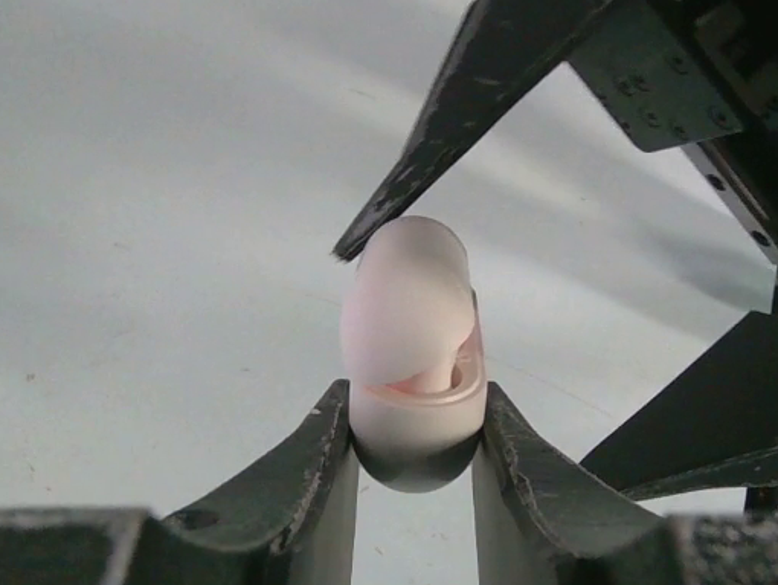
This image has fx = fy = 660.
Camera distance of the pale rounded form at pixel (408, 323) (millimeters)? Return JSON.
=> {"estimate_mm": 109}
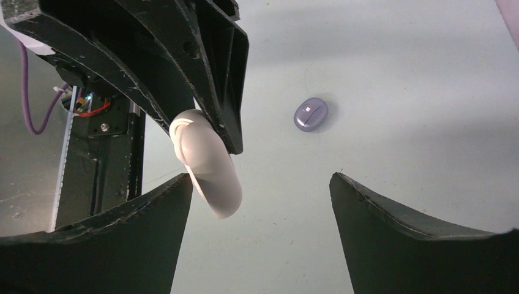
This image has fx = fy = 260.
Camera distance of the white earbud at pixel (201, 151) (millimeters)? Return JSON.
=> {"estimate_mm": 141}
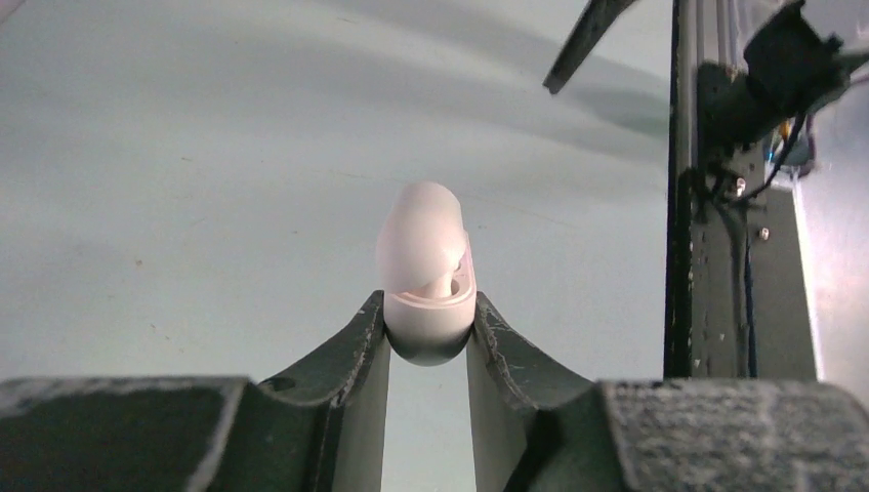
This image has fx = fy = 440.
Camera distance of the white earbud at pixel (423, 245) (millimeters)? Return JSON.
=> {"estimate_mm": 111}
